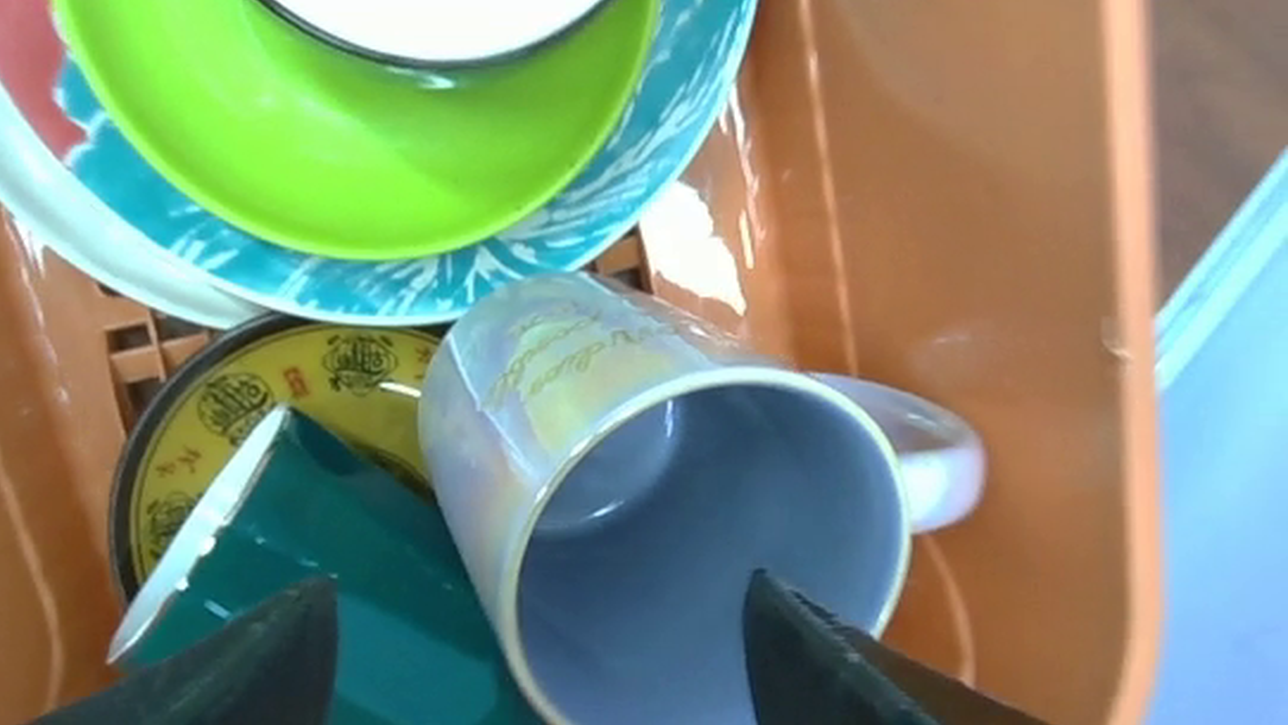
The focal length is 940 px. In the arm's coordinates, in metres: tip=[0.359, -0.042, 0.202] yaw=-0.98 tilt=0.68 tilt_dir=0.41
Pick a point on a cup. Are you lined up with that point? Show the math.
Cup: at (626, 462)
Where the gripper would land if lowered straight down: (522, 559)
Offset right in the image ≈ 0.042 m
Offset up in the image ≈ -0.003 m
Image right, in the arm's axes = (cos(yaw), sin(yaw)) = (cos(-0.98), sin(-0.98)) = (0.557, -0.830)
Image up, in the arm's axes = (-sin(yaw), cos(yaw)) = (0.830, 0.557)
Move = offset right × image right + offset up × image up = 0.042 × (0.557, -0.830) + (-0.003) × (0.830, 0.557) = (0.021, -0.037) m
Target = tip + move = (0.359, -0.042) + (0.021, -0.037) = (0.380, -0.079) m
Distance to move = √(0.021² + (-0.037)²) = 0.043 m
Lined up (within 0.02 m)? 0.043 ≥ 0.02, so no
